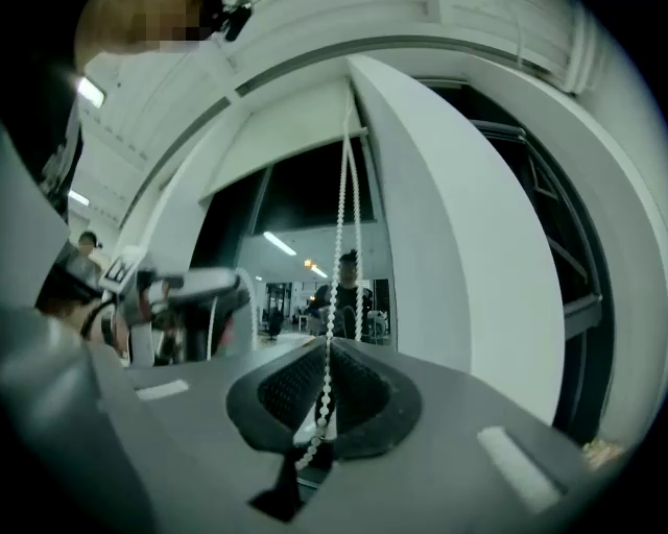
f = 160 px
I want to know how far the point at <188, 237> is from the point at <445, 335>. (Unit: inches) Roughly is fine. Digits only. 32
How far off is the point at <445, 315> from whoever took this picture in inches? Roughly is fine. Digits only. 4
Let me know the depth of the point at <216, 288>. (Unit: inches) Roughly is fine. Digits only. 6
